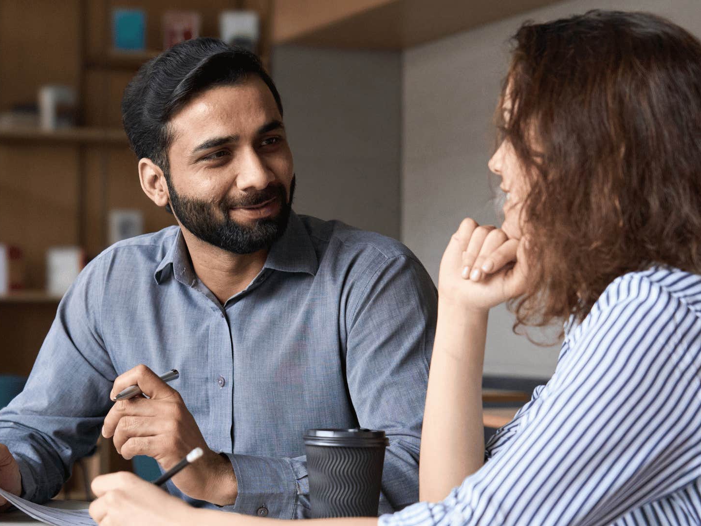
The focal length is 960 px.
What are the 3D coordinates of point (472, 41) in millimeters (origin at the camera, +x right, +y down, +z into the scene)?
(662, -1203, 5271)

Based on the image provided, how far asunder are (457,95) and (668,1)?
1.41 meters

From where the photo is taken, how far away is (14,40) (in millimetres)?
5628

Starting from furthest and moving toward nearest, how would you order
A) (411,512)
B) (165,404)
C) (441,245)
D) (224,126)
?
(441,245), (224,126), (165,404), (411,512)

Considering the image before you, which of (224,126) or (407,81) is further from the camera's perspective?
(407,81)

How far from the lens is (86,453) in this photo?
184 centimetres

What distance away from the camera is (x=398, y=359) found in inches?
62.0

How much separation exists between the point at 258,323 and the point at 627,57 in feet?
2.92

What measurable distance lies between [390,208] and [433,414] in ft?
15.3

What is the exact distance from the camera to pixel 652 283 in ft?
3.15

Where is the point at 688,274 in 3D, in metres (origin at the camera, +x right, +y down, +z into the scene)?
(0.34, 0.01, 0.99)

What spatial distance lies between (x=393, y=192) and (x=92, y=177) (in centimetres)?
184

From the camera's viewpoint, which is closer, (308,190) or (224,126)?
(224,126)

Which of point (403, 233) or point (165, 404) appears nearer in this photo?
point (165, 404)

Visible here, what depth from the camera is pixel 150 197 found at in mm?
2037

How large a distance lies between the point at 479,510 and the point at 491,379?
403 cm

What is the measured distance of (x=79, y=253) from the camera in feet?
18.1

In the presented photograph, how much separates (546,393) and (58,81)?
524 centimetres

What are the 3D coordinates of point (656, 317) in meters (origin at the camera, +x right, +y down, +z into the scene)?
(0.29, 0.05, 0.92)

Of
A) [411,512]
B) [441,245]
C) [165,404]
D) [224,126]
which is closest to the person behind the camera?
[411,512]

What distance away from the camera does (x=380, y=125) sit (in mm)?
5882

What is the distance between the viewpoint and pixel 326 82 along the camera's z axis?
574 cm

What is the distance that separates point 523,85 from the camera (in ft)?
3.61
